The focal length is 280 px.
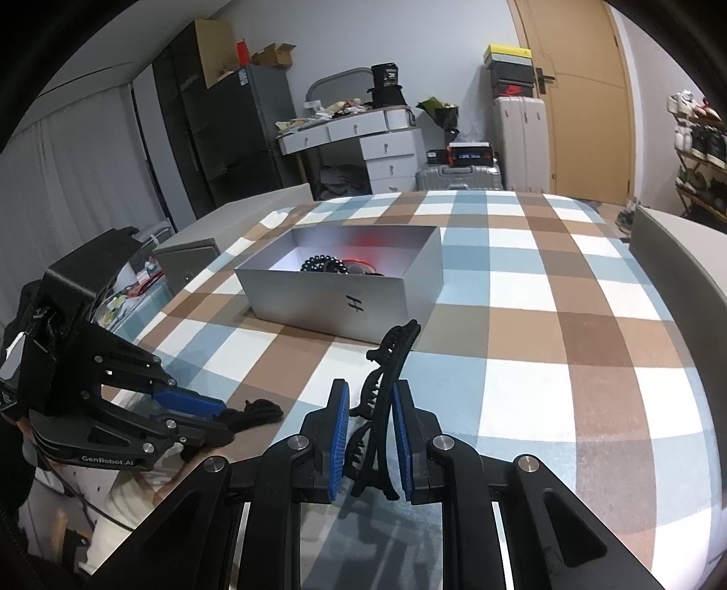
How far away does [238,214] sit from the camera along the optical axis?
615 millimetres

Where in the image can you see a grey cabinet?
[682, 272]

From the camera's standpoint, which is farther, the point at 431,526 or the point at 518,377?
the point at 518,377

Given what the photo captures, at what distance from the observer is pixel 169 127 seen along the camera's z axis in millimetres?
1760

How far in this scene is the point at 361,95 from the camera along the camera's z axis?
1.618 m

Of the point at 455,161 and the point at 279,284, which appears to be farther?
the point at 455,161

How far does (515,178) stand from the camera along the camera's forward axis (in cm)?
133.4

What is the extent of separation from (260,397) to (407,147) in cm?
172.2

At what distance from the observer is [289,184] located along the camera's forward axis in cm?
195.6

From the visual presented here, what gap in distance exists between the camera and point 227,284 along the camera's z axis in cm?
39.2

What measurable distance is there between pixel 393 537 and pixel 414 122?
2.054 m

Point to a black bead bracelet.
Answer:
(323, 264)

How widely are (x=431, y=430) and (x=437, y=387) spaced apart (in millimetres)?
102

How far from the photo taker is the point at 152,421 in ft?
0.401

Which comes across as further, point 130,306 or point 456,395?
point 130,306

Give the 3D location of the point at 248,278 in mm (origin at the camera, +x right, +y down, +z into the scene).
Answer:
(-120, -36, 254)

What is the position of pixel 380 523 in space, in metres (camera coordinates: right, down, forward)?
(0.005, 0.109, 0.117)

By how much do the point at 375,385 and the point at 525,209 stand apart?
44.3 cm

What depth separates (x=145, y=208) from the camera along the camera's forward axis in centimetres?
228.7
